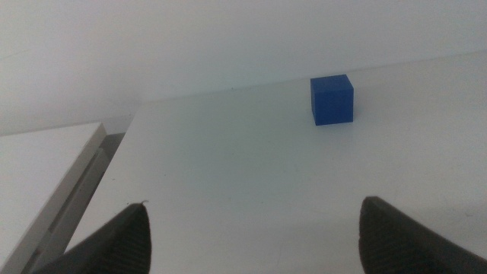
- open gripper how much for the blue cube at pixel 332,88?
- Approx. 5.3 cm.
- For this image, determine the depth of the blue cube at pixel 332,88.
- Approx. 44.3 cm.
